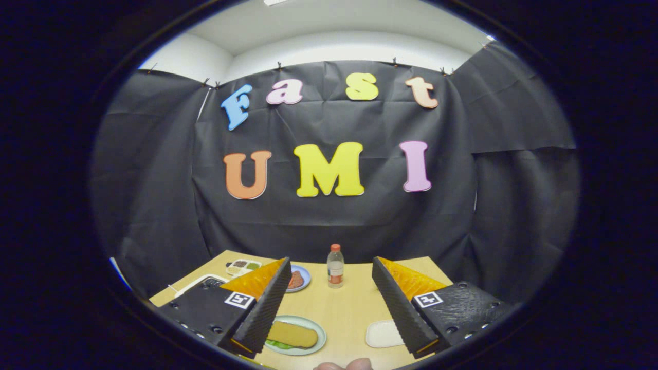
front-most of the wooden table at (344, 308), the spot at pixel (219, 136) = the wooden table at (344, 308)
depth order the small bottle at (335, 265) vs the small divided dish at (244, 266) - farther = the small divided dish
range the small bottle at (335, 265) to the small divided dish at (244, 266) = 47.5 cm
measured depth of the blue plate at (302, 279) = 58.1 cm
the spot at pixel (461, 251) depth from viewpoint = 73.6 cm
